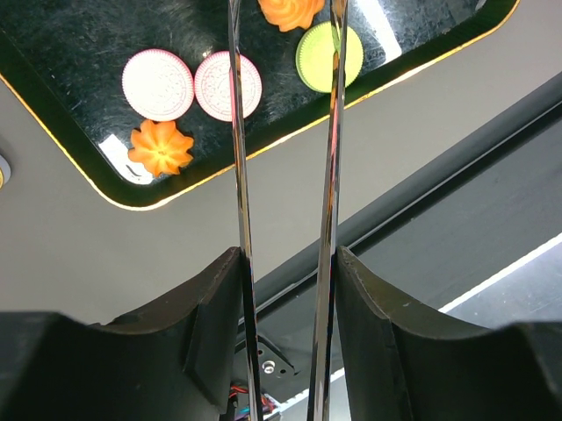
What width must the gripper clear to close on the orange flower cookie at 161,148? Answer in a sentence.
In reality, the orange flower cookie at 161,148 is 0.037m wide.

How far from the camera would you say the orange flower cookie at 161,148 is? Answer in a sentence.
The range from the camera to the orange flower cookie at 161,148 is 0.241m.

